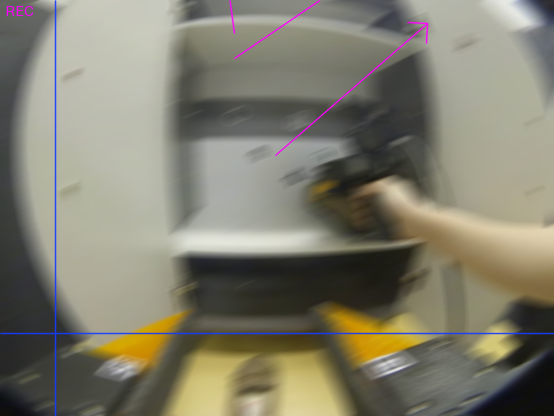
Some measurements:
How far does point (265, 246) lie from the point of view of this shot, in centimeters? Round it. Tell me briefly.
Estimated at 38 centimetres.
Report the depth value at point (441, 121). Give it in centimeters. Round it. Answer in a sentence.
I'd estimate 34 centimetres.
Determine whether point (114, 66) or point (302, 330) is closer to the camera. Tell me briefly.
Closer: point (114, 66)
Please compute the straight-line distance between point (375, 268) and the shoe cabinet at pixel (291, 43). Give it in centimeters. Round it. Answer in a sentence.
That's roughly 66 centimetres.
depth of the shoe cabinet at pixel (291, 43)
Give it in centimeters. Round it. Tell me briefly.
Roughly 40 centimetres from the viewpoint.
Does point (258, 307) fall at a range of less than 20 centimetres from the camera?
No
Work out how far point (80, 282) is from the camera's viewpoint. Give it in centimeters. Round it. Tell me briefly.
Roughly 13 centimetres from the viewpoint.
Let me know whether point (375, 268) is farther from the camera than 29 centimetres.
Yes
